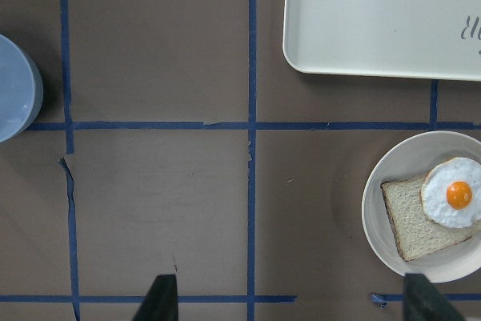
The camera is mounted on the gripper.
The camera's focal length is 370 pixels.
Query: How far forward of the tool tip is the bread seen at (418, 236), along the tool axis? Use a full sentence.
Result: Looking down the gripper's axis, the fingertips are behind the bread seen at (418, 236) by 32.0 cm.
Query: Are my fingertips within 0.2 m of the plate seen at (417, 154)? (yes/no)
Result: no
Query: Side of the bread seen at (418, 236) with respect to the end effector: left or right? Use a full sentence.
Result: Measured against the claw, the bread seen at (418, 236) lies right.
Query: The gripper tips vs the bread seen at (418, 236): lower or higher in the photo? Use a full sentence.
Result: The gripper tips are lower in the photo.
